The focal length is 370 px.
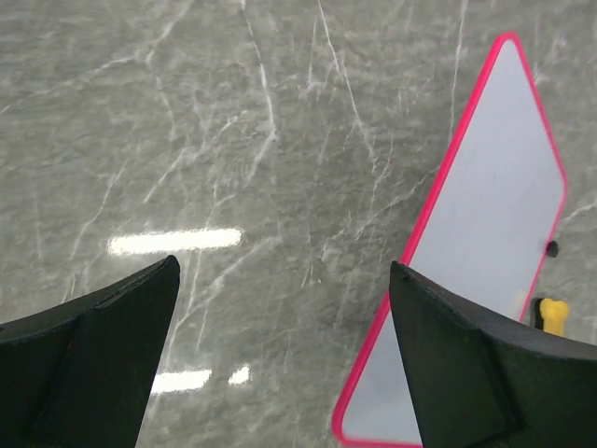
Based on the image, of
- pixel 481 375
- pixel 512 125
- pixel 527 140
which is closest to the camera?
pixel 481 375

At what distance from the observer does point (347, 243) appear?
0.45 metres

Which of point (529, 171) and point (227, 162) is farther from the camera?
point (227, 162)

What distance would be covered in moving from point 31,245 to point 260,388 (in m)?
0.31

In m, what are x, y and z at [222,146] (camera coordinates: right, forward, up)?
(-0.092, 0.451, 0.099)

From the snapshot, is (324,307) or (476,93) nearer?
(476,93)

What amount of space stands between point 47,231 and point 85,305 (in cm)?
40.1

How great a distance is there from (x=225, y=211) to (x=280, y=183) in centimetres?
7.6

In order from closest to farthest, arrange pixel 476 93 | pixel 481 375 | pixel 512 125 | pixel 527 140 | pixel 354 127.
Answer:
pixel 481 375, pixel 476 93, pixel 512 125, pixel 527 140, pixel 354 127

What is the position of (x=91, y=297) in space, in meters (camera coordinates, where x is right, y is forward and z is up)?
(-0.056, 0.099, -0.019)

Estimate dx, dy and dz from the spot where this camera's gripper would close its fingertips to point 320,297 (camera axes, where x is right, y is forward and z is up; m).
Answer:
(0.034, 0.293, -0.068)

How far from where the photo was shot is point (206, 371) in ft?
1.38

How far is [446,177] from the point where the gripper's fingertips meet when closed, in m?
0.18

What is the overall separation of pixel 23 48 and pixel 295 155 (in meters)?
0.35

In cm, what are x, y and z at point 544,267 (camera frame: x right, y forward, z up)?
(32.6, 47.7, -5.4)

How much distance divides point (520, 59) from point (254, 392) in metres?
0.43

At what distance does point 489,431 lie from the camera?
0.07 m

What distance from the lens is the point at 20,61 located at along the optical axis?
1.436 feet

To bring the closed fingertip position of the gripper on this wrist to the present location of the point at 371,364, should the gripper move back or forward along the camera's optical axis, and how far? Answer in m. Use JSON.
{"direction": "forward", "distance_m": 0.101}

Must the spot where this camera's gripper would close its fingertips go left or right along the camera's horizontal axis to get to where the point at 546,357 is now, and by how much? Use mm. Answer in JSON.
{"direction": "right", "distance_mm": 45}

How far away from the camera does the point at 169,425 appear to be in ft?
1.34

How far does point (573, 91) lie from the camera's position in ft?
1.68

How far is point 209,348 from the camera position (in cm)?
42.2

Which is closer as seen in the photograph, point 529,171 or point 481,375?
point 481,375

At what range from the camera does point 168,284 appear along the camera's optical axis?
137 millimetres

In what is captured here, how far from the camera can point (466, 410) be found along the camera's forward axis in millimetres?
81

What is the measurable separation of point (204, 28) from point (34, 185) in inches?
11.16
